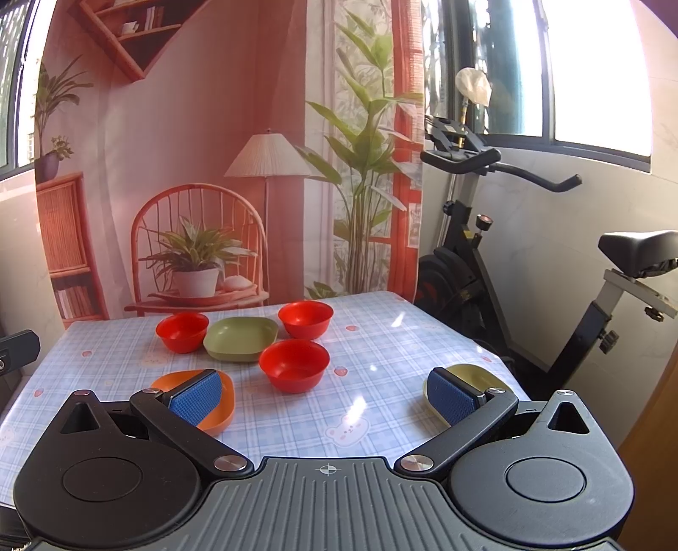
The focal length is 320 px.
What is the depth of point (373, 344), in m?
0.65
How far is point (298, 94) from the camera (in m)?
0.75
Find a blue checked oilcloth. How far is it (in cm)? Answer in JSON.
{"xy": [368, 406], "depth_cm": 48.8}
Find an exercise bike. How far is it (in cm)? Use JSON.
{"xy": [455, 289], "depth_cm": 100.9}
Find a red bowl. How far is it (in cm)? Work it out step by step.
Location: (293, 366)
Endpoints: (260, 366), (326, 366)
Span in the image = 326 - 260 = 66 px
Physical span: about 11.4 cm
Distance = focal length * physical span / span in the image = 320 * 11.4 / 66 = 55.3 cm
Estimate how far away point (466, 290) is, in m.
0.94
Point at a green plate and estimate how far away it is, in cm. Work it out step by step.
Location: (232, 339)
Endpoints: (204, 338), (275, 340)
Span in the image = sqrt((275 - 204)^2 + (340 - 338)^2) = 71 px
Physical span: about 14.8 cm
Distance = focal length * physical span / span in the image = 320 * 14.8 / 71 = 66.7 cm
